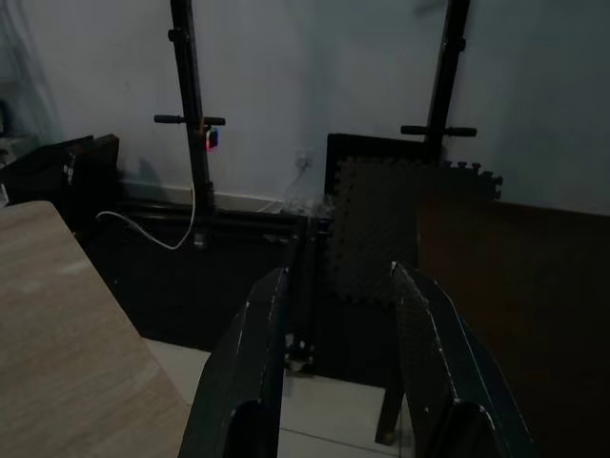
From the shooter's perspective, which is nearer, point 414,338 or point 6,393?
point 414,338

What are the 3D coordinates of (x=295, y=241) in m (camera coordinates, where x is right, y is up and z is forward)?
(-0.052, -0.043, 1.324)

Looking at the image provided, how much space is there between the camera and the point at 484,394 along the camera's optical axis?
2.61 inches

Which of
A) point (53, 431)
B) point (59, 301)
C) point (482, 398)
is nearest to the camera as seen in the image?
point (482, 398)

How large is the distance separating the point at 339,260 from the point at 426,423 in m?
1.220

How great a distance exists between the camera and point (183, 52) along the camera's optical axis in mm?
1144

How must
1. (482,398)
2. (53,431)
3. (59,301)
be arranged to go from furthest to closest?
(59,301) > (53,431) > (482,398)

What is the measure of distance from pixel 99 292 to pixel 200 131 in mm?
929

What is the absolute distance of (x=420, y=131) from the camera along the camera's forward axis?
1.216 m

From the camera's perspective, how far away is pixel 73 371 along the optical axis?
0.993ft

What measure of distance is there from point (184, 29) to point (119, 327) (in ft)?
3.447

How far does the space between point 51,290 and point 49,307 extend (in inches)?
1.17

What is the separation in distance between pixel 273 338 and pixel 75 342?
0.326 m

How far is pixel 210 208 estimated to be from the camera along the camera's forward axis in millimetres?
1457

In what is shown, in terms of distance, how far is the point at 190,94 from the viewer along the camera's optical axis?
1.208 meters

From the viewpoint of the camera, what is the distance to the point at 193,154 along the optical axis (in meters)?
1.321

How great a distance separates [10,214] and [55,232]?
0.263 ft

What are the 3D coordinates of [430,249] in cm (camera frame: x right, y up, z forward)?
(15.3, -2.6, 49.6)

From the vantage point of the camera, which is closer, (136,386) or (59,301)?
(136,386)

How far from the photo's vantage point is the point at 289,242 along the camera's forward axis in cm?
132.1

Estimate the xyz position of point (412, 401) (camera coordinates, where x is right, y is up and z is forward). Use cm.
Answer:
(2.1, -3.6, 8.1)

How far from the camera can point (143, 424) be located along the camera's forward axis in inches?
10.55

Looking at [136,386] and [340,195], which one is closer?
[136,386]
